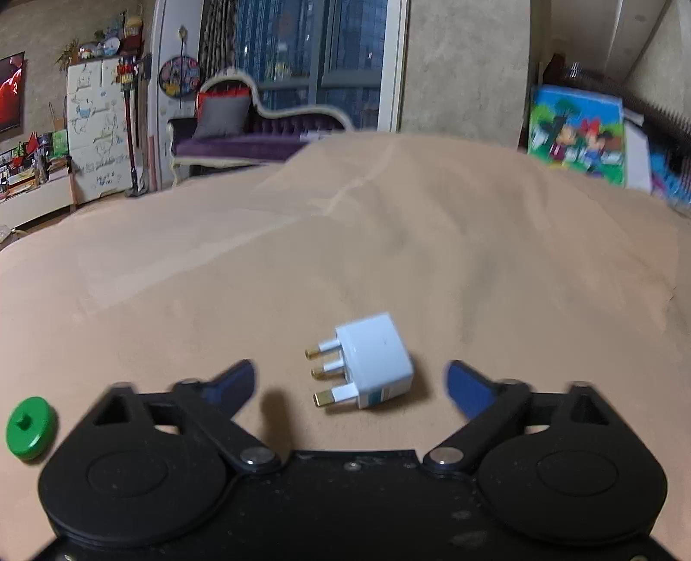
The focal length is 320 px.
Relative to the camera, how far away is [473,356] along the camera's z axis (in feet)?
0.624

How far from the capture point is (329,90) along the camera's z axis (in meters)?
1.878

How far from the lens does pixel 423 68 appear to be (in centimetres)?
70.7

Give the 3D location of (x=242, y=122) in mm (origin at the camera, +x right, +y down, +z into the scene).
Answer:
(-797, -1146, 1985)

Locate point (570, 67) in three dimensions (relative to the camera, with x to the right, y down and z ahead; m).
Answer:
(0.588, -0.590, 0.573)

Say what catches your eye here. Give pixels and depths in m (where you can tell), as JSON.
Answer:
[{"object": "white three-pin plug adapter", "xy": [373, 367], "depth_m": 0.143}, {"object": "cartoon picture box", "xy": [579, 133], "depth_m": 0.562}, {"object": "green disc", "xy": [30, 427]}]

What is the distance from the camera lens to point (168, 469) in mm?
46

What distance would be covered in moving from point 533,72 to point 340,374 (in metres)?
0.858

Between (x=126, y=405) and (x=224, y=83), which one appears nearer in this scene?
(x=126, y=405)

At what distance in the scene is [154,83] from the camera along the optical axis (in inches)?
69.37

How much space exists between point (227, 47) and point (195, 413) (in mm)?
2932

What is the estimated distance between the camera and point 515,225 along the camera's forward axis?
0.395m

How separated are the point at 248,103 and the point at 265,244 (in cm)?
224.2

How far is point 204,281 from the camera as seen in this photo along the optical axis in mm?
262

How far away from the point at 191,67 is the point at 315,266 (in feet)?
8.764

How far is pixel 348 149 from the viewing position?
22.56 inches

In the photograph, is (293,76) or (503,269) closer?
(503,269)

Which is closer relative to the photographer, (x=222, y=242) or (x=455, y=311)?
(x=455, y=311)
